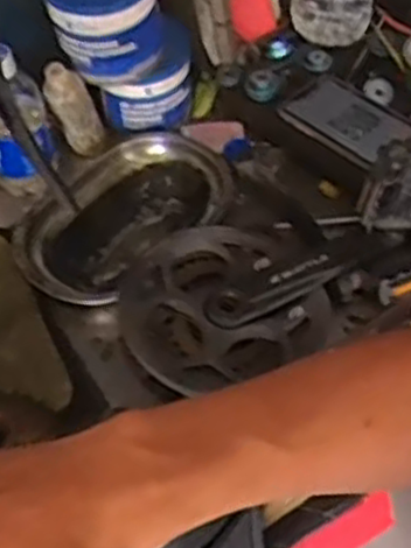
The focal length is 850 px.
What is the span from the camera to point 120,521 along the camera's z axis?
1.141 feet

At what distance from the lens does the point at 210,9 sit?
0.866 m

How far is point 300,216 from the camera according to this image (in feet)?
2.701

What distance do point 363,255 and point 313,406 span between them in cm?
38.2

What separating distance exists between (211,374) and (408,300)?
0.202 meters

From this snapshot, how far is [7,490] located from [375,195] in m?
0.462

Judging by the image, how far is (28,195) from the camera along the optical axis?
34.70 inches

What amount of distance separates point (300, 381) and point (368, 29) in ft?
2.164

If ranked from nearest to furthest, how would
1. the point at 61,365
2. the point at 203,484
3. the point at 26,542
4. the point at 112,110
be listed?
the point at 26,542 → the point at 203,484 → the point at 61,365 → the point at 112,110

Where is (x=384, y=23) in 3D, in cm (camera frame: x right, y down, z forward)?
(20.1, -28.1, 93.3)

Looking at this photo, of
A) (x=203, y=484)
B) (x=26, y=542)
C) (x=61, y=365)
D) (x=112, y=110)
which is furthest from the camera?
(x=112, y=110)

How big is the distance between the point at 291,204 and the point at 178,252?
0.435 ft

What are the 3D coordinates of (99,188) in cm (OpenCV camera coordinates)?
(-10.6, -8.7, 87.8)

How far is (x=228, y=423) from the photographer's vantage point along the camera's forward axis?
38.1cm

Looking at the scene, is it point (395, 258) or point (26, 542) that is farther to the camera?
point (395, 258)

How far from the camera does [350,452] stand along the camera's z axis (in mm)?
399

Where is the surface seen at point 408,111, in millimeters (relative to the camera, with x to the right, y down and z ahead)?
(212, -171, 870)

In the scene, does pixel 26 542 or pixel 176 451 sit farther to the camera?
pixel 176 451

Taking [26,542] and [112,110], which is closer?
[26,542]

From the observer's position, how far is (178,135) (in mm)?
911

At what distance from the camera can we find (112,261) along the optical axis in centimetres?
84.1

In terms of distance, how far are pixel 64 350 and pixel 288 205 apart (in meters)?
0.254

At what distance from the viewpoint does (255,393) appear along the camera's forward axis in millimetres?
395
